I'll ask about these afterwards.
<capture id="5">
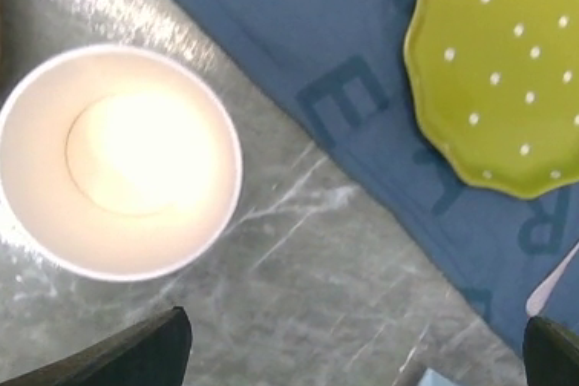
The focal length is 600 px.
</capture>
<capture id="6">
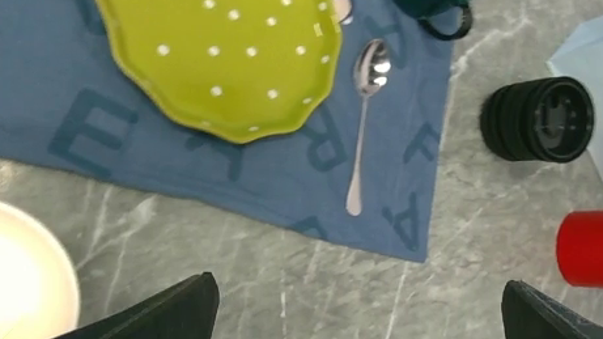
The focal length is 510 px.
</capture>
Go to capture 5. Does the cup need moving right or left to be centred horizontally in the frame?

Right

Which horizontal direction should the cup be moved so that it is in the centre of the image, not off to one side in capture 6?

Left

